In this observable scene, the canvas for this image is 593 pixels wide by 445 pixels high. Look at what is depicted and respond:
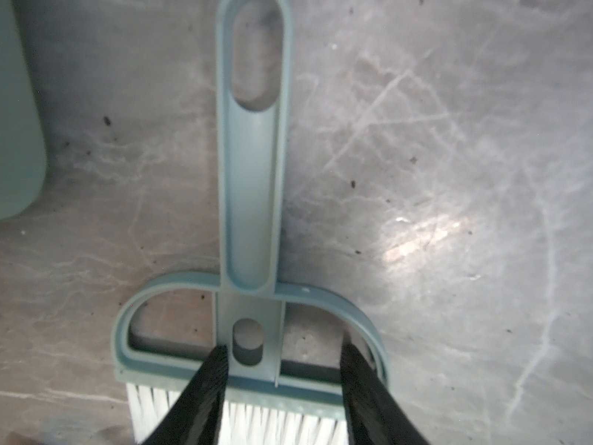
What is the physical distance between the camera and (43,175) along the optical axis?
0.077 meters

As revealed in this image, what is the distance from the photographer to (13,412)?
12.7cm

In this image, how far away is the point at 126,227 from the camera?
0.087 metres

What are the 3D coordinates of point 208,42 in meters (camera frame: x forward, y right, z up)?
(0.067, -0.025, 0.046)

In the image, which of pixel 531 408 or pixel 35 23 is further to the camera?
pixel 531 408

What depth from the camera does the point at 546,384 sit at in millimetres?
96

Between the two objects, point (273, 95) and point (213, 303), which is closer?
point (273, 95)

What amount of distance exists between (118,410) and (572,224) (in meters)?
0.193

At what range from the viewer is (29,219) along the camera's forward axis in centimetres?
8.8

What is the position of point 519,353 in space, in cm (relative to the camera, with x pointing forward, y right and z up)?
(9.2, 7.8, -4.3)

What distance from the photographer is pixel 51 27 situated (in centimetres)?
6.8

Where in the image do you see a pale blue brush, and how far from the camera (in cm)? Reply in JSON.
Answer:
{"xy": [251, 193], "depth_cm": 7.8}

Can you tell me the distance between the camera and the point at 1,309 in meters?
0.104

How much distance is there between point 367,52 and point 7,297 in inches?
6.45

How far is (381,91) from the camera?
0.068m

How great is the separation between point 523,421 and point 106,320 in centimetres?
17.1

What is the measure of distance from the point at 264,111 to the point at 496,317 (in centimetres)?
9.9

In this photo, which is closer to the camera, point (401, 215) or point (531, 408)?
point (401, 215)
